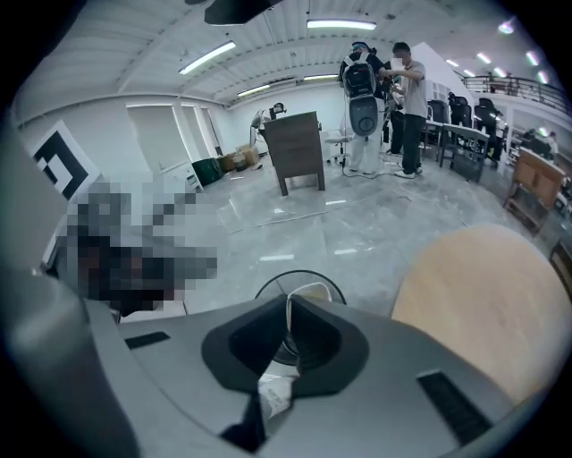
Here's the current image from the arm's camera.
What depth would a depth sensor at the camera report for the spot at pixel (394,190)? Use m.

approx. 1.07 m

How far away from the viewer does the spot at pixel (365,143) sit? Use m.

approx. 1.34 m

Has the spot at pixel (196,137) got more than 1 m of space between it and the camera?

yes

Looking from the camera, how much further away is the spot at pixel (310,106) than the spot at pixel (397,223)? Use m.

approx. 3.09 m

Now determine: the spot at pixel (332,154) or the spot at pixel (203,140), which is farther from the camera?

the spot at pixel (203,140)

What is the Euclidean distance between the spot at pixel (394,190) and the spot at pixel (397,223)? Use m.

approx. 0.53 m

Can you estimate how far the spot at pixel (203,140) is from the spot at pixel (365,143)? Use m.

approx. 4.55 m

